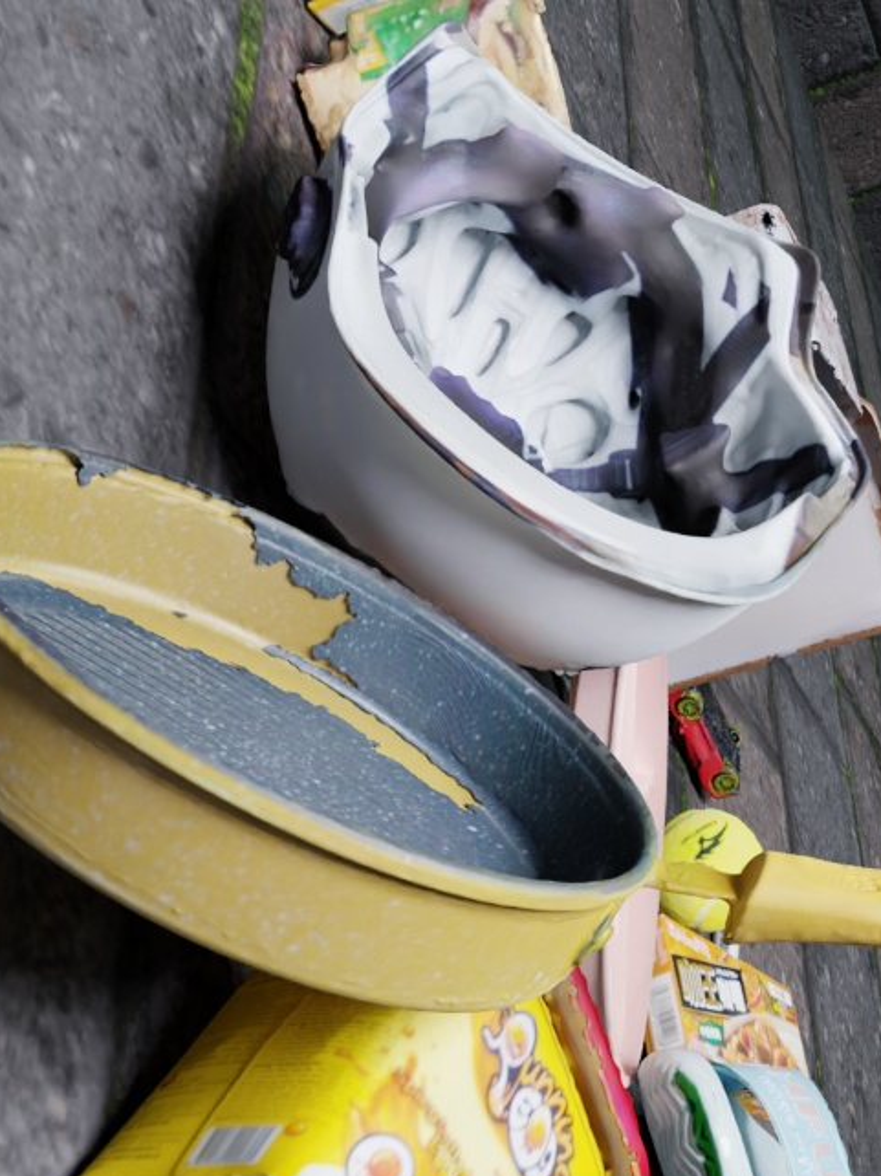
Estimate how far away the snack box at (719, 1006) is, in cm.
88.1
